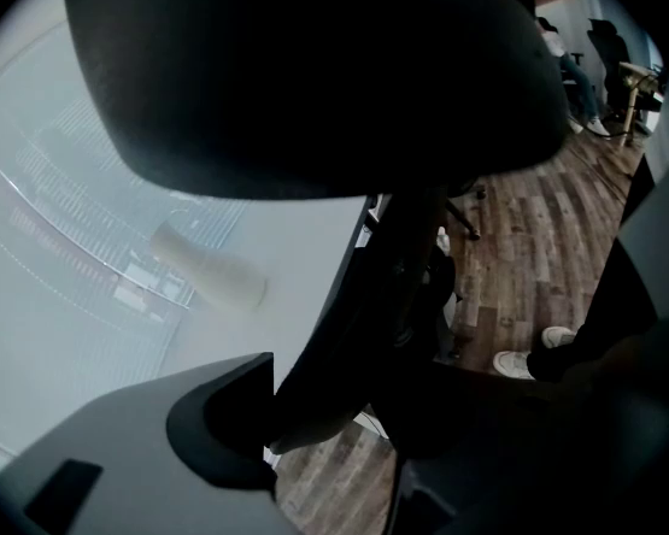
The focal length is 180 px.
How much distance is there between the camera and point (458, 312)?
0.867m

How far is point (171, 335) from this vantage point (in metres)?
0.502

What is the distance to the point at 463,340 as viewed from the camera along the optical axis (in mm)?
788

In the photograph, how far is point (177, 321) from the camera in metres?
0.523

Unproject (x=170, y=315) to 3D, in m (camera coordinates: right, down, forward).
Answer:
(-0.591, 0.172, 0.503)

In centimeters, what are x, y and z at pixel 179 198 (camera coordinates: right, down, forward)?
(-55.3, -25.3, 50.1)

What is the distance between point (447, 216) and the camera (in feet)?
3.855

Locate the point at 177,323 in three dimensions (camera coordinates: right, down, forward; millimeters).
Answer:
(-578, 208, 522)

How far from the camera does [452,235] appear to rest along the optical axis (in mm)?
1092

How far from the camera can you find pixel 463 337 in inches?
31.24

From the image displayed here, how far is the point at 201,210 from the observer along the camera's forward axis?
22.42 inches

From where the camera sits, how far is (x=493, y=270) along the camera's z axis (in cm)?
84.6
